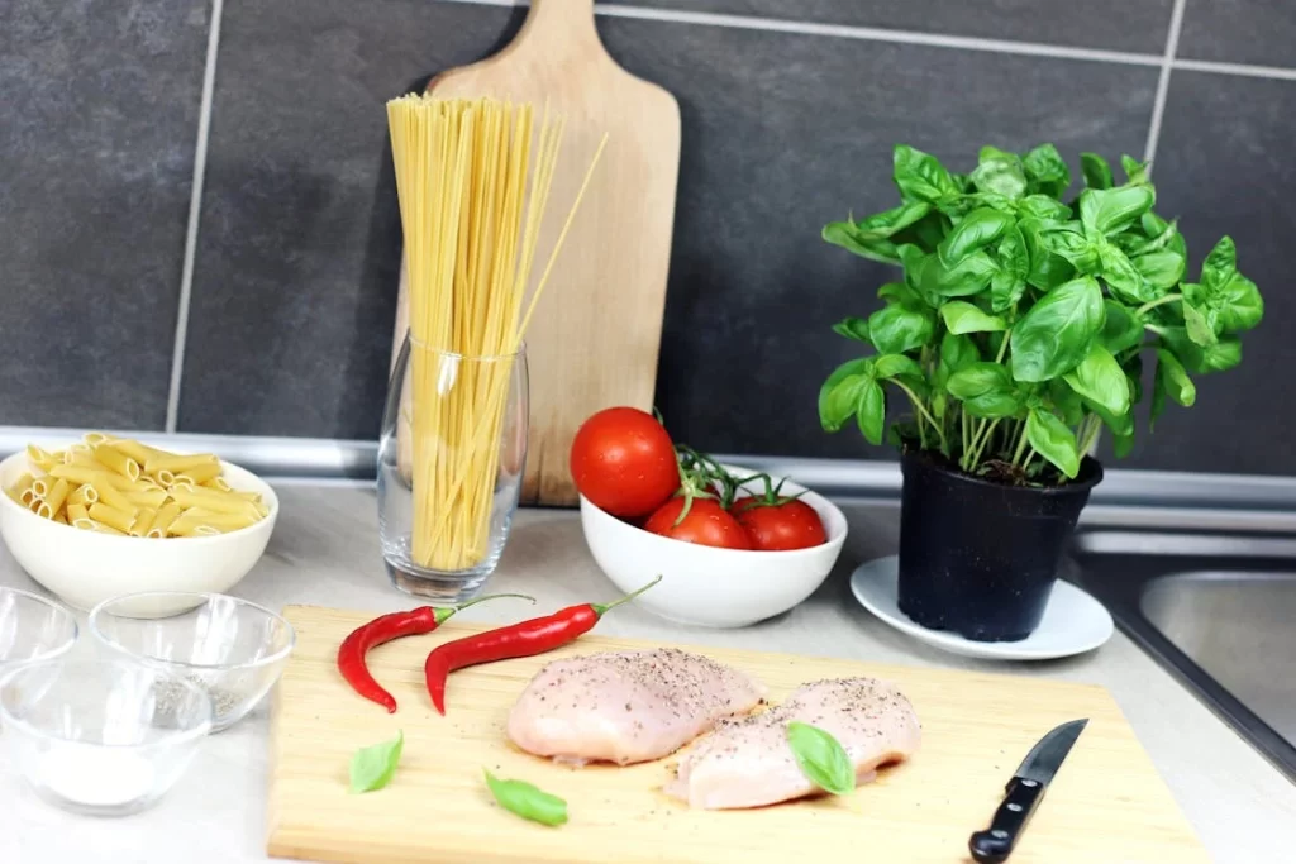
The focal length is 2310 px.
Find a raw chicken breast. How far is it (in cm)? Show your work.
Location: (628, 705)
Opposite edges: (508, 722), (762, 687)
Size in pixels = √((762 − 508)² + (722 − 687)²) = 256 px
Actual size ≈ 12.2 cm
Distance = focal length × actual size ÷ size in pixels = 2310 × 12.2 ÷ 256 = 110.1 cm
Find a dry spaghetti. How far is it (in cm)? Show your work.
Location: (466, 297)
Opposite edges: (449, 569), (481, 99)
Size in pixels = √((481 − 449)² + (569 − 99)²) = 471 px
Actual size ≈ 24.7 cm
Distance = focal length × actual size ÷ size in pixels = 2310 × 24.7 ÷ 471 = 121.1 cm
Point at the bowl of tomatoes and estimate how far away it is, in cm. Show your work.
Location: (697, 526)
Opposite edges: (571, 464), (822, 583)
Size in pixels = √((822 − 571)² + (583 − 464)²) = 278 px
Actual size ≈ 15.1 cm
Distance = focal length × actual size ÷ size in pixels = 2310 × 15.1 ÷ 278 = 125.5 cm
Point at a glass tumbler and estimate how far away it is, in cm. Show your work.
Location: (451, 469)
Opposite edges: (433, 601), (465, 356)
Size in pixels = √((465 − 433)² + (601 − 356)²) = 247 px
Actual size ≈ 13.3 cm
Distance = focal length × actual size ÷ size in pixels = 2310 × 13.3 ÷ 247 = 124.4 cm
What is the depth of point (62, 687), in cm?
105.6
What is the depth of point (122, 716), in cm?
105.8
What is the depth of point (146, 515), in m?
1.17
